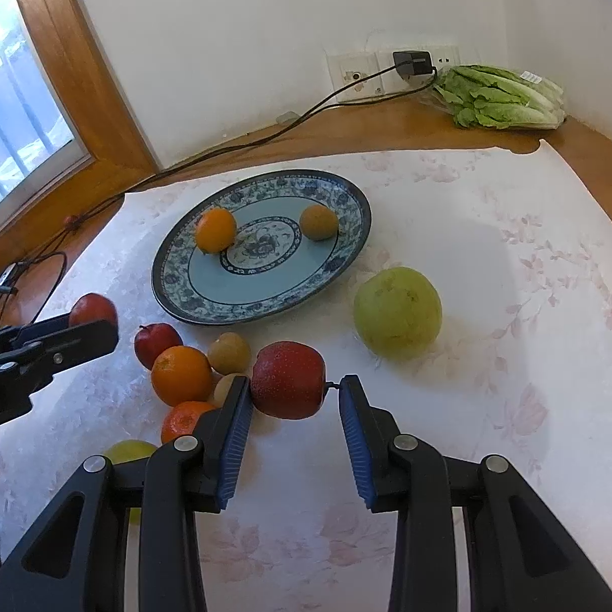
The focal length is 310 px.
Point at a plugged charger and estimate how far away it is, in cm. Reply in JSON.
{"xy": [413, 62], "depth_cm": 35.0}
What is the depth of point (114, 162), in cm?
42.8
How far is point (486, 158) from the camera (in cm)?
25.5
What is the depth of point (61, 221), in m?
0.457
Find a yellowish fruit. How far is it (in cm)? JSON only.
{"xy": [228, 353], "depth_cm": 16.3}
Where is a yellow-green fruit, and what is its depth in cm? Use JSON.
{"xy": [396, 308], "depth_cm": 13.2}
